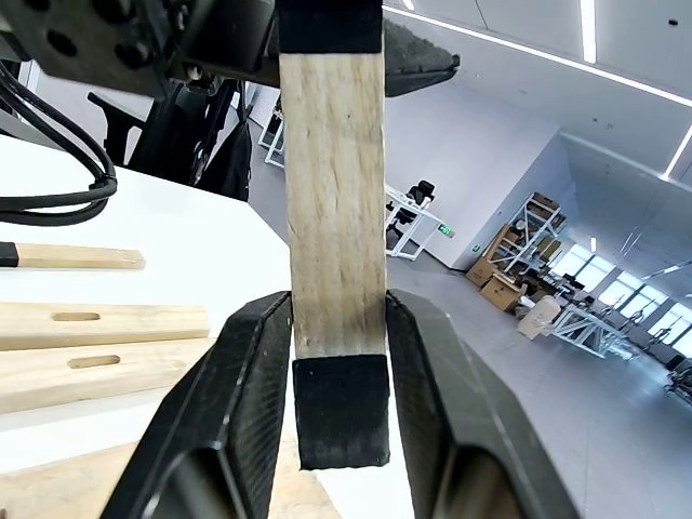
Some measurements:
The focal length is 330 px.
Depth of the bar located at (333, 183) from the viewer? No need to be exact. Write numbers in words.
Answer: Ten centimetres
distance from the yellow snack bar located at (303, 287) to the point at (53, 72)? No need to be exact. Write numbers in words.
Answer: No yellow snack bar in view
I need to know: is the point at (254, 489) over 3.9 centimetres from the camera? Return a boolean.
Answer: True
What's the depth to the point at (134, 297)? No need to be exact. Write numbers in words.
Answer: Thirty-four centimetres
